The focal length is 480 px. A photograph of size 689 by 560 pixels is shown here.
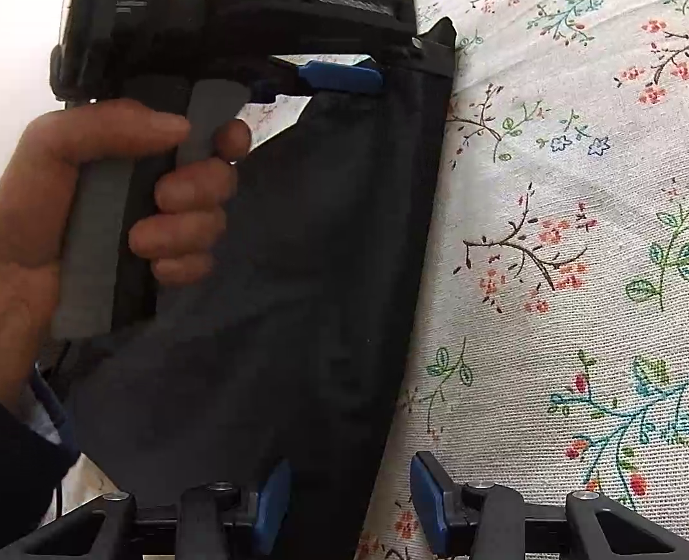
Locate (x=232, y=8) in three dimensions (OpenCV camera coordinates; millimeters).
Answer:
(-35, -87, 133)

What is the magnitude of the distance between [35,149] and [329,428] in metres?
0.153

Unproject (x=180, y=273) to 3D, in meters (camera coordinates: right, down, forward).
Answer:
(-0.060, -0.004, 0.169)

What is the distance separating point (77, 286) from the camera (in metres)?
0.156

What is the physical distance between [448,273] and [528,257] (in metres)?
0.038

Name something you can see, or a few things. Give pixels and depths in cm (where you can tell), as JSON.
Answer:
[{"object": "pants", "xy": [325, 291]}, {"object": "floral sheet", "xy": [641, 226], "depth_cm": 13.6}]

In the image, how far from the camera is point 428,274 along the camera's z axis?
20.7 centimetres

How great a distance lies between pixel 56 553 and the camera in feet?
0.208

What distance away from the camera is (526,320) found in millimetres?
157

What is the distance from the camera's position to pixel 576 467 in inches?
4.64

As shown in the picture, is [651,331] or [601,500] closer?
[601,500]

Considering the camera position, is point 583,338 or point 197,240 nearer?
point 583,338

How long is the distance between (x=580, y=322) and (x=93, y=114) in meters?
0.172

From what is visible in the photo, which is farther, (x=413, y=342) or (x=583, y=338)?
(x=413, y=342)

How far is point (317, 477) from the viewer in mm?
177

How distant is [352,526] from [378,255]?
11.5cm

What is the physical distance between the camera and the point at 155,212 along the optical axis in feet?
0.545

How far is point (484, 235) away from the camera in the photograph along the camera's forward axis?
0.625ft
